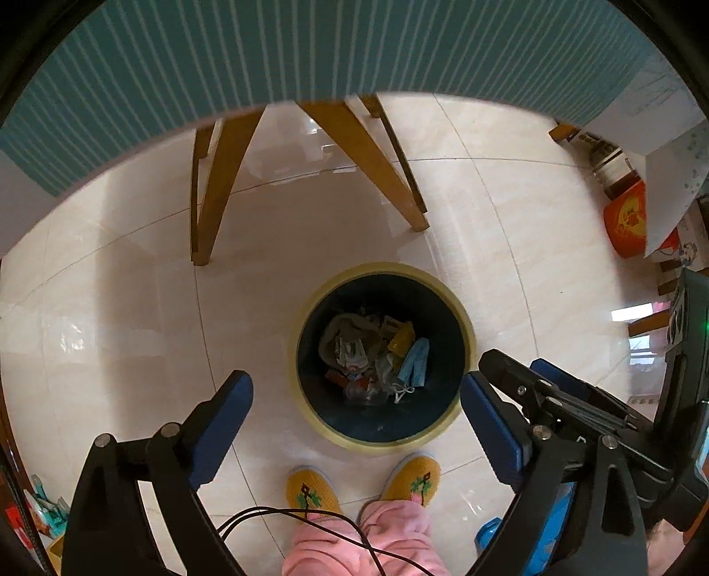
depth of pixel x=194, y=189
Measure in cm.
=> 43.0 cm
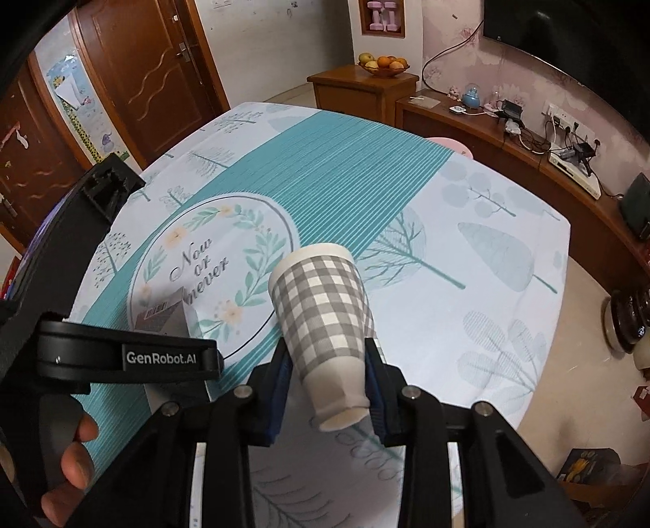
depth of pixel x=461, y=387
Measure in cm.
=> 14.0 cm
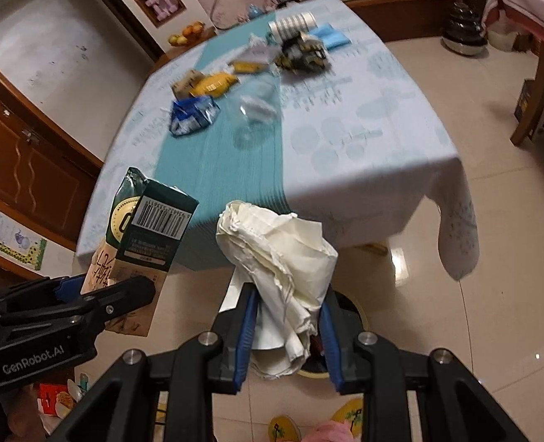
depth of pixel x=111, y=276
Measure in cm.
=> 13.5 cm
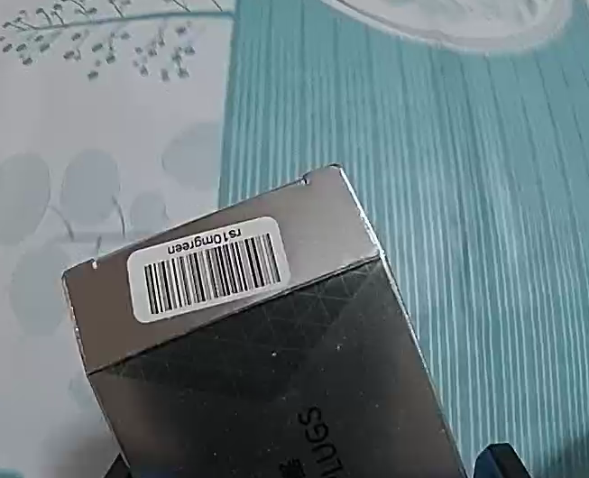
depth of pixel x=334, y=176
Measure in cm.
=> 10.8 cm
